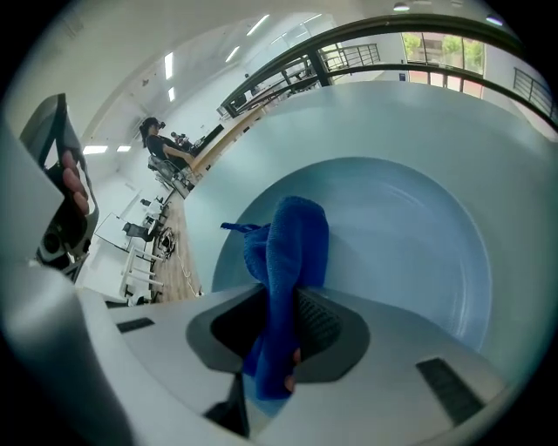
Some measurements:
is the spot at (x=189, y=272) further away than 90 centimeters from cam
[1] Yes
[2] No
1
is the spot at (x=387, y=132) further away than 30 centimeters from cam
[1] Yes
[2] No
2
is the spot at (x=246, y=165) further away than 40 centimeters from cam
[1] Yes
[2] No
2
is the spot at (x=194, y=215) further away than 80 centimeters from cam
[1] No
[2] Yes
1
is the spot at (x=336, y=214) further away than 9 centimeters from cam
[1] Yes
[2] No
1
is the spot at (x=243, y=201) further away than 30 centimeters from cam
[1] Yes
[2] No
2
